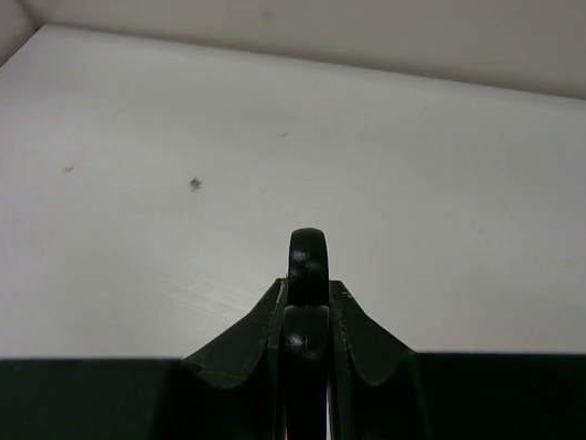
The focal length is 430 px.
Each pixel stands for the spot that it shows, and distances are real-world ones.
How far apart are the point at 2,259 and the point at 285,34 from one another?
48.8 centimetres

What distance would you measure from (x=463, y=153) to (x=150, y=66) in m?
0.508

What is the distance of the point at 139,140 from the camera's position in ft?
2.036

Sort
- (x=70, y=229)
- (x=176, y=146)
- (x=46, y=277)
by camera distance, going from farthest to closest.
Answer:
(x=176, y=146) > (x=70, y=229) > (x=46, y=277)

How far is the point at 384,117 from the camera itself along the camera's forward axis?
1.870 feet

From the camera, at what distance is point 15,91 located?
73.3 cm

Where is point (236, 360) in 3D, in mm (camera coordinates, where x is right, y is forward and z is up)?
(-10, 80, -26)

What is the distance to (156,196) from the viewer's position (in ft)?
1.832

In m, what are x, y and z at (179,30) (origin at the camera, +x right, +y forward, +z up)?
(-0.187, 0.726, 0.314)

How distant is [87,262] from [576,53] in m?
0.633

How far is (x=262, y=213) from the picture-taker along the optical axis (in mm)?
518

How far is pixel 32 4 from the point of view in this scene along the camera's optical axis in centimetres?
82.0

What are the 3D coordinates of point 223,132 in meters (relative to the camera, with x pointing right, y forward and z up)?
(-0.095, 0.602, 0.120)

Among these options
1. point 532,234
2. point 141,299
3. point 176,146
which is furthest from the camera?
point 176,146

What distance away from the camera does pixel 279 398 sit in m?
0.102

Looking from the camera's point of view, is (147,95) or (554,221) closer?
(554,221)

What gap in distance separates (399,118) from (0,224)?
21.31 inches

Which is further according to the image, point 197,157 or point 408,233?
point 197,157

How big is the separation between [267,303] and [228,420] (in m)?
0.067

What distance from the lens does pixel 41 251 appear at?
540 millimetres

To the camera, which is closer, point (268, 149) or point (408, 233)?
point (408, 233)

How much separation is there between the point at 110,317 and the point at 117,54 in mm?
483

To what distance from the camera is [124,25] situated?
2.530 feet
